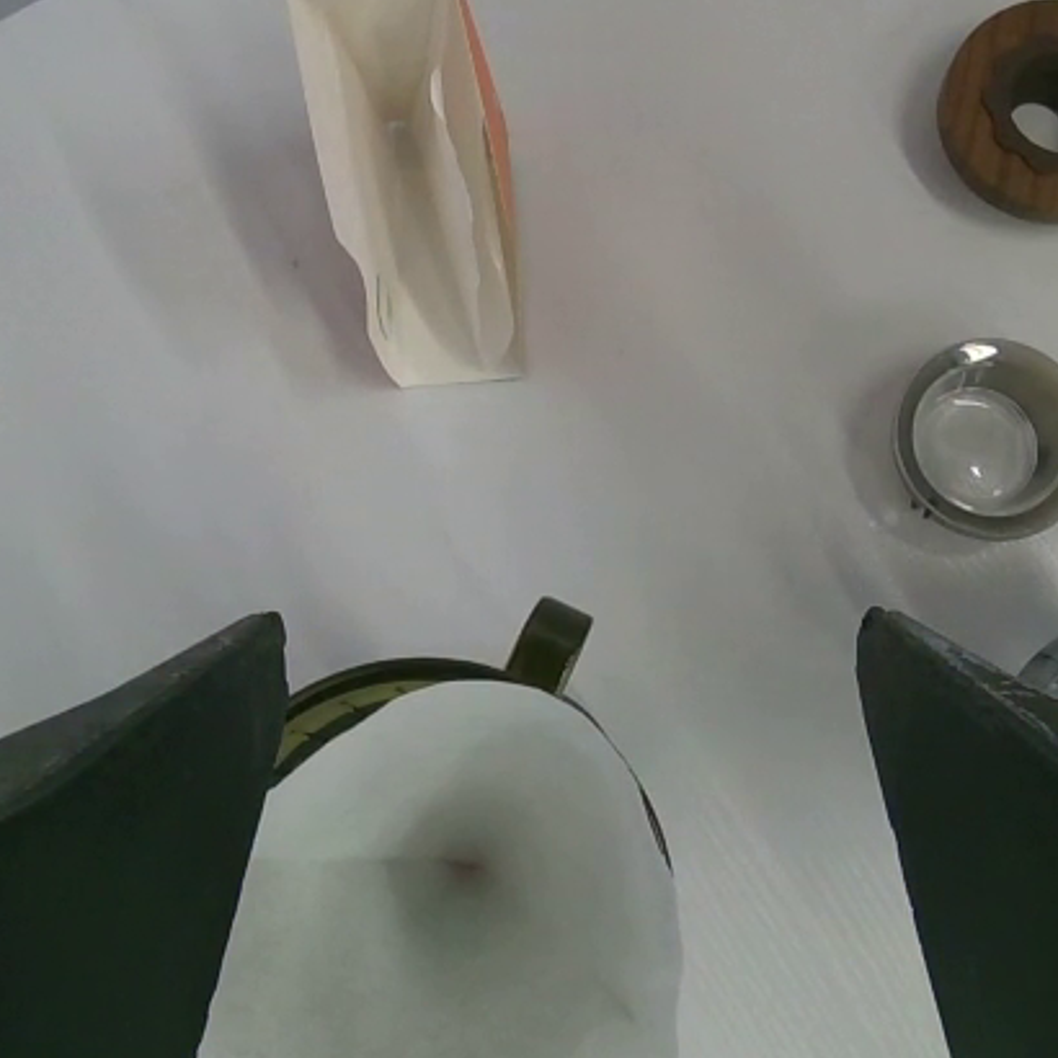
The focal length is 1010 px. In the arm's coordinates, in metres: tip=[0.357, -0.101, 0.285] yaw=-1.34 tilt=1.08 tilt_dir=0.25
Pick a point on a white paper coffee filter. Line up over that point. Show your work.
White paper coffee filter: at (455, 945)
Spot straight below the gripper: (603, 683)
Offset right in the image ~ -0.029 m
Offset up in the image ~ -0.062 m
Image right, in the arm's axes = (cos(yaw), sin(yaw)) = (cos(-1.34), sin(-1.34)) = (0.229, -0.973)
Image up, in the arm's axes = (-sin(yaw), cos(yaw)) = (0.973, 0.229)
Move = offset right * image right + offset up * image up = -0.029 * (0.229, -0.973) + (-0.062) * (0.973, 0.229) = (-0.067, 0.014) m
New position = tip + move = (0.357, -0.101) + (-0.067, 0.014) = (0.290, -0.087) m
Length of the move = sqrt((-0.067)**2 + 0.014**2) = 0.068 m
Already lined up (within 0.02 m)? 0.068 >= 0.02, so no
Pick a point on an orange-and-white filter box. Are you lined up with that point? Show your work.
Orange-and-white filter box: at (398, 81)
Spot straight below the gripper: (603, 683)
Offset right in the image ~ -0.078 m
Offset up in the image ~ 0.239 m
Image right, in the arm's axes = (cos(yaw), sin(yaw)) = (cos(-1.34), sin(-1.34)) = (0.229, -0.973)
Image up, in the arm's axes = (-sin(yaw), cos(yaw)) = (0.973, 0.229)
Move = offset right * image right + offset up * image up = -0.078 * (0.229, -0.973) + 0.239 * (0.973, 0.229) = (0.215, 0.131) m
New position = tip + move = (0.357, -0.101) + (0.215, 0.131) = (0.572, 0.030) m
Length of the move = sqrt(0.215**2 + 0.131**2) = 0.252 m
Lined up (within 0.02 m)? 0.252 >= 0.02, so no
